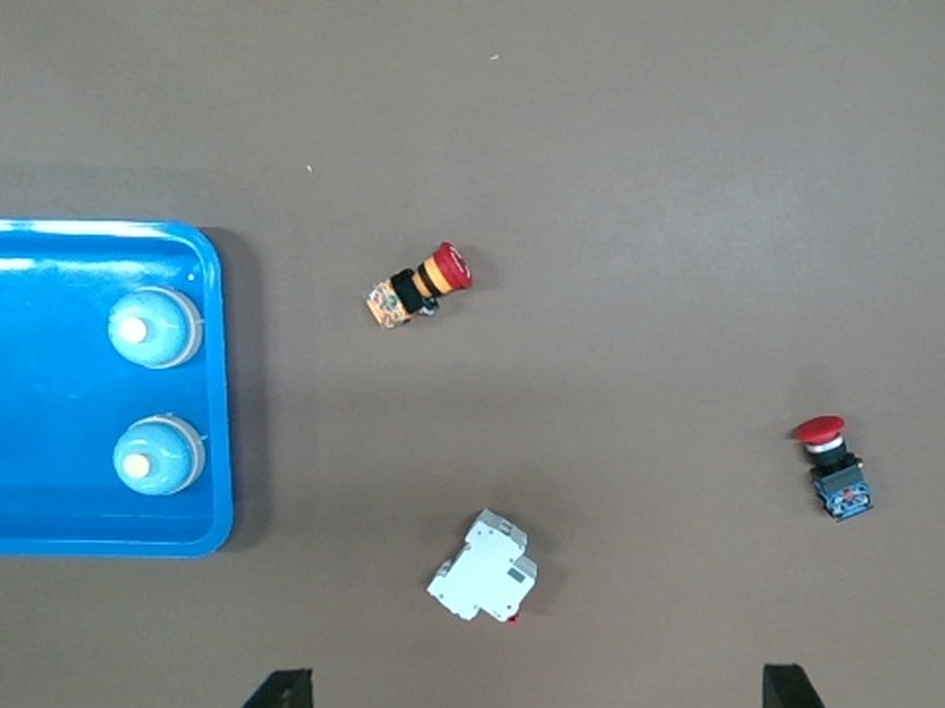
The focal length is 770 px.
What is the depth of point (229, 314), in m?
0.610
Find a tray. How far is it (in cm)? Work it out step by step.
Position in the image: (46, 399)
Endpoints: (92, 221), (92, 555)
Apparent size = 555 - 221 = 334 px
Actual size: about 26.4 cm
Depth = focal length * actual size / apparent size = 770 * 26.4 / 334 = 60.9 cm
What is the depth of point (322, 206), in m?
0.597
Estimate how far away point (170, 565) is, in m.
0.643
